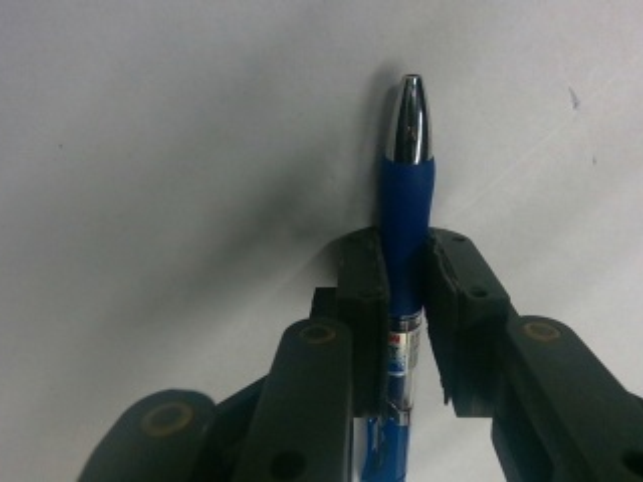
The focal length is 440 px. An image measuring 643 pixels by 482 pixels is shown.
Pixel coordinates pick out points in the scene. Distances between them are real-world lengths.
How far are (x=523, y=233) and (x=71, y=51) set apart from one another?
0.359 ft

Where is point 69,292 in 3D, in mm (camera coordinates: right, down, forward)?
(-56, 12, 104)

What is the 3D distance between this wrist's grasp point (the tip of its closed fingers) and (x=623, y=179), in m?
0.067

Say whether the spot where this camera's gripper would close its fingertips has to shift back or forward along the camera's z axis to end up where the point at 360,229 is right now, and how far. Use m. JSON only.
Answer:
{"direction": "back", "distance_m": 0.017}

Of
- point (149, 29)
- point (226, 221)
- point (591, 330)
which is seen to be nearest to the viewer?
point (149, 29)

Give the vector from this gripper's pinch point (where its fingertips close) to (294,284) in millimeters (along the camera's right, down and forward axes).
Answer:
(-26, 5, 1)

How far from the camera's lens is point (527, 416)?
0.060 meters

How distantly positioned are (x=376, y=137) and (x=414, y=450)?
0.124 m

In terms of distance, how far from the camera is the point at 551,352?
0.062 m

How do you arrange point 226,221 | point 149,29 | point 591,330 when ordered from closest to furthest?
point 149,29, point 226,221, point 591,330

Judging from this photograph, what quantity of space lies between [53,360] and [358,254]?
0.082 m

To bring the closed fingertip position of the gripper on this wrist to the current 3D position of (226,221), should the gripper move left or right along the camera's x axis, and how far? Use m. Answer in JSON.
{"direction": "left", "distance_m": 0.041}

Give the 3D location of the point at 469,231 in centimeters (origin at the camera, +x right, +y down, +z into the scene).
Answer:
(3.9, -0.2, 11.2)

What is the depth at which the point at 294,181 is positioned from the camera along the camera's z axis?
0.322 feet

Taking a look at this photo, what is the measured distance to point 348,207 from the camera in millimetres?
101

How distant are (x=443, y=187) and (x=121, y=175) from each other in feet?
0.230

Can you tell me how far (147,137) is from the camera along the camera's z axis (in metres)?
0.089

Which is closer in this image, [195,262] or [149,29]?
[149,29]

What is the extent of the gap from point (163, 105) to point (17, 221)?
0.128 feet

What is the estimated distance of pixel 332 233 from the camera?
0.348 feet

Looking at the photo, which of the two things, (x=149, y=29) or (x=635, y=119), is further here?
(x=635, y=119)

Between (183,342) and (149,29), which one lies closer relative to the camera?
(149,29)

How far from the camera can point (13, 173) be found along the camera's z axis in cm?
8.9

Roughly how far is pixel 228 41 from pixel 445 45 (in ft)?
0.141

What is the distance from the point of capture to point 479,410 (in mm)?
77

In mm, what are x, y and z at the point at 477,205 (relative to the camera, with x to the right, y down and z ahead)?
(40, -9, 108)

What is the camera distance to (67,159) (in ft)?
0.292
